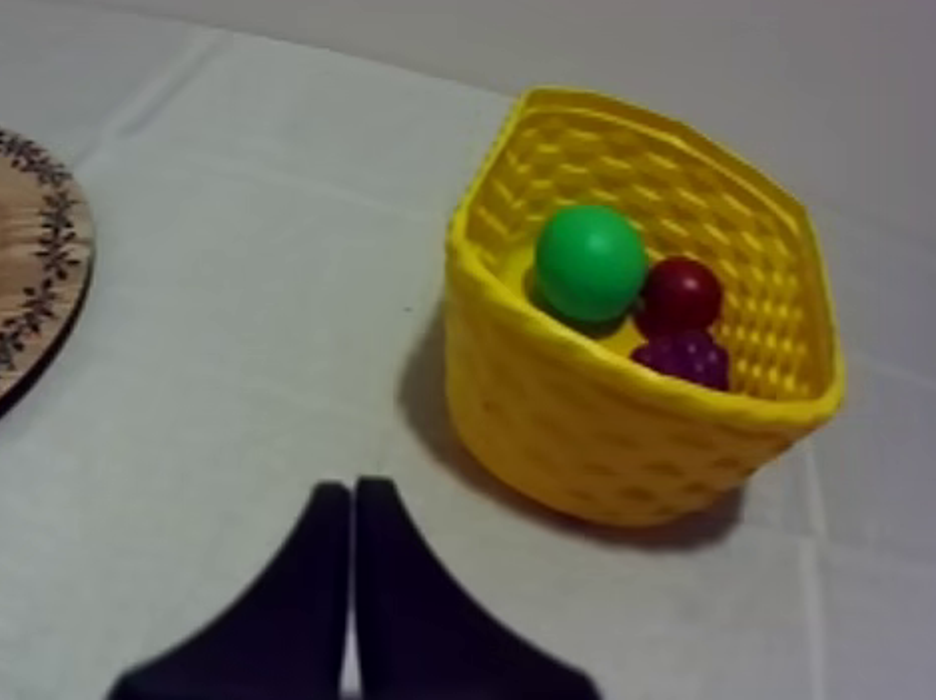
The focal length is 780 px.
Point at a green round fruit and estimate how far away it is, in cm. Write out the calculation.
Pixel: (591, 264)
Edges: (591, 206), (591, 322)
Span in pixels = 322 − 206 = 116 px
True span ≈ 6.3 cm
Distance from the camera = focal length × true span / span in pixels = 780 × 6.3 / 116 = 42.4 cm
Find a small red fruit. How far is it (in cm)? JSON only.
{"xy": [679, 292], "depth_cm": 41.3}
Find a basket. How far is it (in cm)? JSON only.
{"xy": [615, 441], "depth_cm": 28.0}
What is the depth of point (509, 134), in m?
0.362
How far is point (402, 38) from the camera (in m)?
0.619
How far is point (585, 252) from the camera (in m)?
0.401
